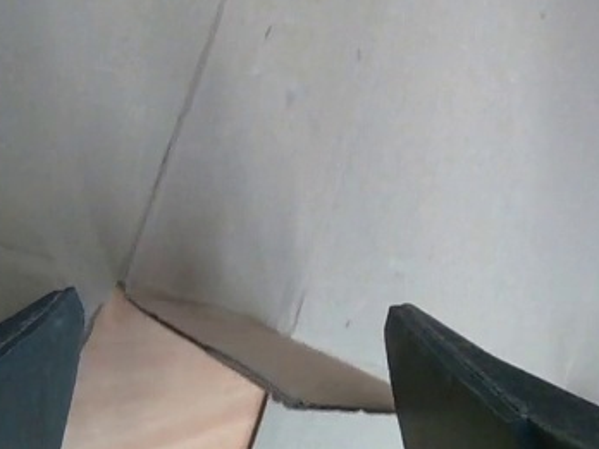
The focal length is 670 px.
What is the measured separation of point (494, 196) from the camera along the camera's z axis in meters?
0.259

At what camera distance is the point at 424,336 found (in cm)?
12.1

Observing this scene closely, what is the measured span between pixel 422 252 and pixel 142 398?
0.366 ft

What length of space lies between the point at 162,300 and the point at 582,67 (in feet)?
0.697

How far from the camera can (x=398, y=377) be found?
0.138 meters

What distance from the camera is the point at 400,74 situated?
0.696 ft

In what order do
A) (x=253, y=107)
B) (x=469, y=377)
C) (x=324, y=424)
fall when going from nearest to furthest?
1. (x=469, y=377)
2. (x=253, y=107)
3. (x=324, y=424)

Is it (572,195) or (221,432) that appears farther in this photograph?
(572,195)

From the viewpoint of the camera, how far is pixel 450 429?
0.346 feet

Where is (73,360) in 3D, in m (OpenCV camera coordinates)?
(-0.049, 0.029, 0.140)

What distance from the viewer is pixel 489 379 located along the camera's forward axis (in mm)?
99

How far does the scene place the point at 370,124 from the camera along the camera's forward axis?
0.679 feet

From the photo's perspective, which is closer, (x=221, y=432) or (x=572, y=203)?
(x=221, y=432)

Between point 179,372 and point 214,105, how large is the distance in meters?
0.069

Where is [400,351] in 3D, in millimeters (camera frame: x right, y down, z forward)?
(20, 25, 137)

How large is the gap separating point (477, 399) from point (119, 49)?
10.5 cm

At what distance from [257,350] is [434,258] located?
98 mm

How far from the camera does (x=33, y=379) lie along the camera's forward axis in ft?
0.369

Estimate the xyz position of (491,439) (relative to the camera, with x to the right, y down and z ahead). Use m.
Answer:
(0.024, 0.028, 0.089)

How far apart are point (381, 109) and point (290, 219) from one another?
0.155 feet

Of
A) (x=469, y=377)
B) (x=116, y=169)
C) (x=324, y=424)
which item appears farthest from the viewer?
(x=324, y=424)

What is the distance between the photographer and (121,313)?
0.158 metres

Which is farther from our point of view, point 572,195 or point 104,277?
point 572,195
